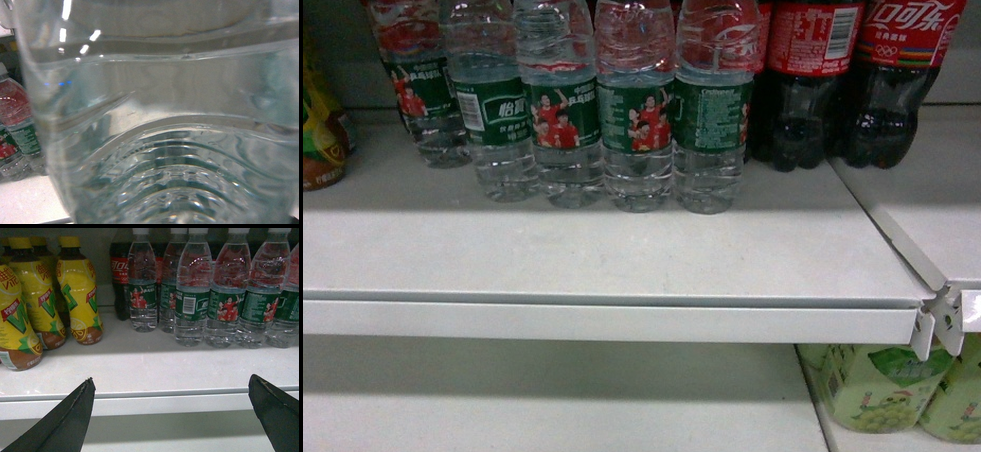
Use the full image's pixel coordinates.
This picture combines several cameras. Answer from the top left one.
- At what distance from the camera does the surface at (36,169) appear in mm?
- 361 mm
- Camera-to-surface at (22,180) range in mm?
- 371 mm
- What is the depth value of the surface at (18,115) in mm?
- 312 mm
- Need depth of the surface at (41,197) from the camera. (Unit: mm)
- 327 mm
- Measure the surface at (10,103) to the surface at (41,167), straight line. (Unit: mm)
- 133 mm
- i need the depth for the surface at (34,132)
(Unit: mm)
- 329 mm
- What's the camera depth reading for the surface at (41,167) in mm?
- 360 mm
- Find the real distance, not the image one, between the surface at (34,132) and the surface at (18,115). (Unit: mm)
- 37 mm
